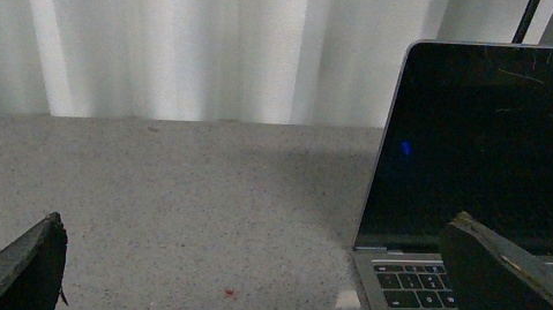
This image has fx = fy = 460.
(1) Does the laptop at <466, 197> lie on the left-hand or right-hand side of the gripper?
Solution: right
